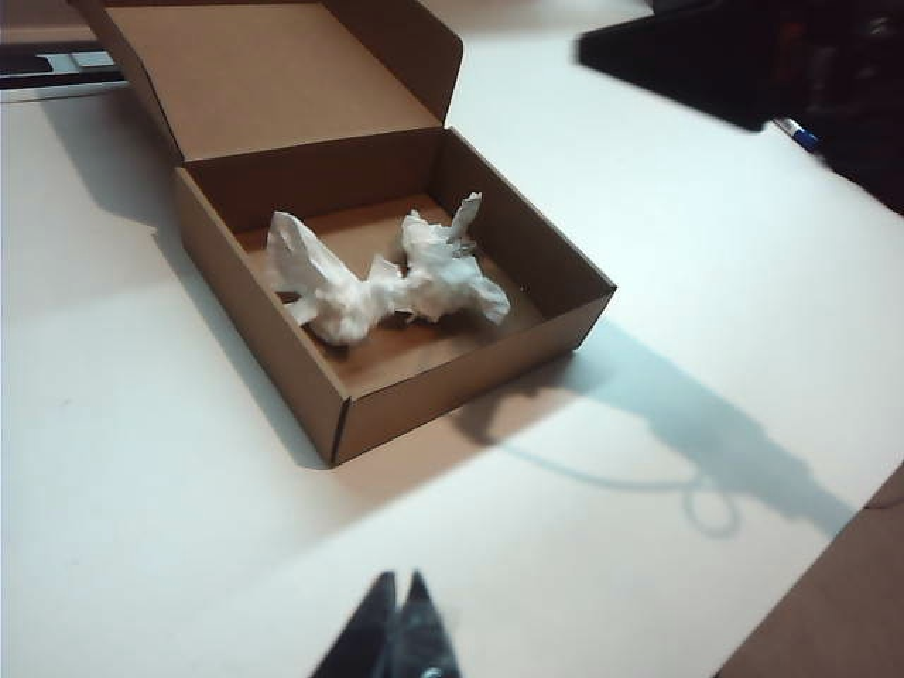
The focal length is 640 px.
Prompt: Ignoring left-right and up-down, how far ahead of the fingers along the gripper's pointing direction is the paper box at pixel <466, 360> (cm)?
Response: 23.0 cm

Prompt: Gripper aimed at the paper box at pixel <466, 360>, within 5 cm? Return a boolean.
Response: false

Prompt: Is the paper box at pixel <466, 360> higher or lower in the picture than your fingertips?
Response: higher

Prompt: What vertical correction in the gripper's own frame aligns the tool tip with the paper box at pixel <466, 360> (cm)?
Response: down by 9.6 cm

